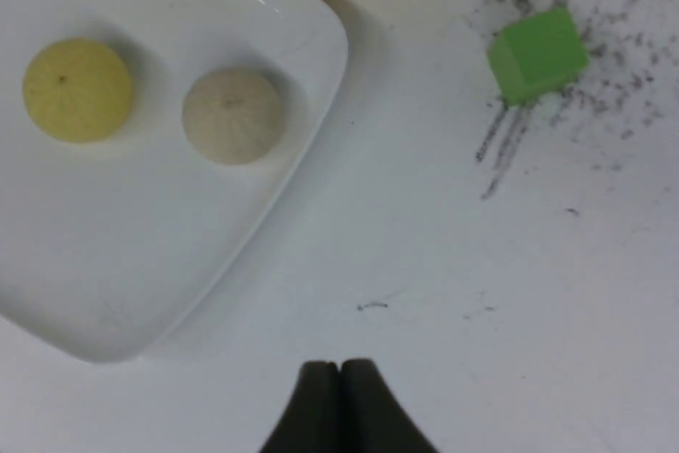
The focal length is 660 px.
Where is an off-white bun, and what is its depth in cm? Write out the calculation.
Location: (232, 106)
Endpoints: (182, 116), (283, 116)
Apparent span = 283 - 182 = 101 px
Actual span ~ 5.2 cm
Depth = focal length * actual span / apparent span = 660 * 5.2 / 101 = 34.0 cm
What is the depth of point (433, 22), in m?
0.381
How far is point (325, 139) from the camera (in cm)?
37.3
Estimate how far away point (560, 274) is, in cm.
36.1
